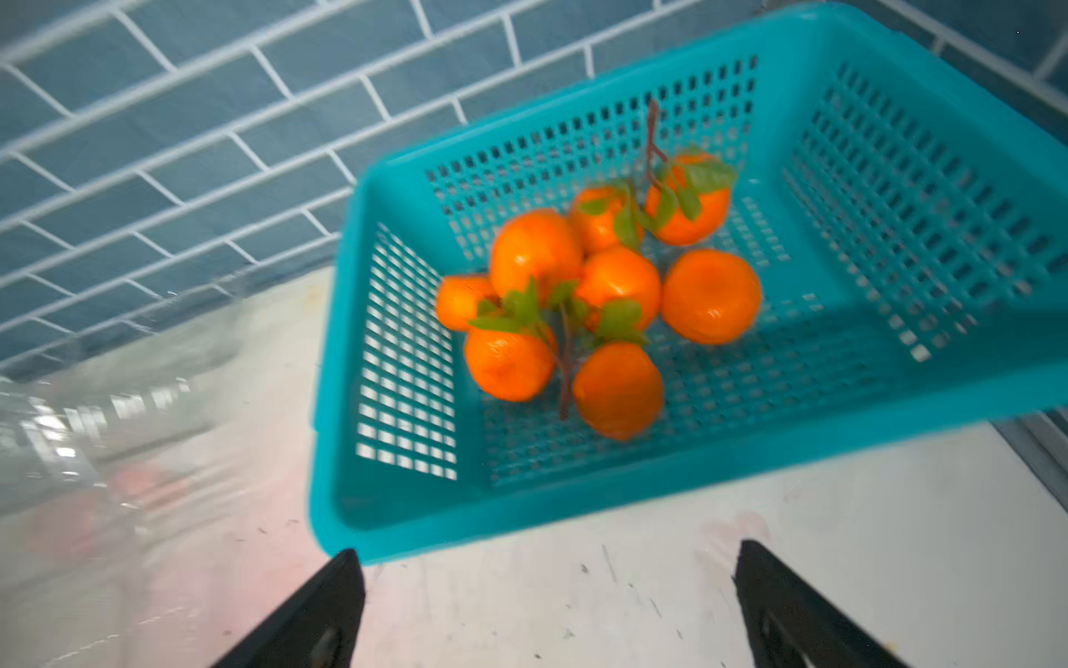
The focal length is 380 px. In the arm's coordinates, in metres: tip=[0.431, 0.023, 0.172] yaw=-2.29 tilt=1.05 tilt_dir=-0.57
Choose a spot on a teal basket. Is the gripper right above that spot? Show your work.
Teal basket: pixel (895, 221)
Spot straight below the gripper: (607, 586)
Offset right in the picture ≈ 0.201 m
Offset up in the picture ≈ 0.183 m
Picture right, in the arm's axes = (cos(yaw), sin(yaw)) = (cos(-2.29), sin(-2.29)) = (-0.659, -0.752)
Picture up, in the arm's axes = (-sin(yaw), cos(yaw)) = (0.752, -0.659)
Move = offset right × picture right + offset up × picture up = 0.201 × (-0.659, -0.752) + 0.183 × (0.752, -0.659) = (0.005, -0.272) m
New position = tip + move = (0.431, 0.023) + (0.005, -0.272) = (0.436, -0.249) m
Distance to move = √(0.005² + (-0.272)²) = 0.272 m
Lined up (within 0.02 m)? 0.272 ≥ 0.02, so no
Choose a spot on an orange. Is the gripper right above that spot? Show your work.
Orange: pixel (710, 302)
Spot straight below the gripper: (607, 586)
Offset right in the picture ≈ 0.083 m
Offset up in the picture ≈ 0.145 m
Picture right, in the arm's axes = (cos(yaw), sin(yaw)) = (cos(-2.29), sin(-2.29)) = (-0.659, -0.752)
Picture up, in the arm's axes = (-sin(yaw), cos(yaw)) = (0.752, -0.659)
Move = offset right × picture right + offset up × picture up = 0.083 × (-0.659, -0.752) + 0.145 × (0.752, -0.659) = (0.054, -0.158) m
New position = tip + move = (0.431, 0.023) + (0.054, -0.158) = (0.485, -0.135) m
Distance to move = √(0.054² + (-0.158)²) = 0.167 m
Lined up (within 0.02 m)? 0.167 ≥ 0.02, so no
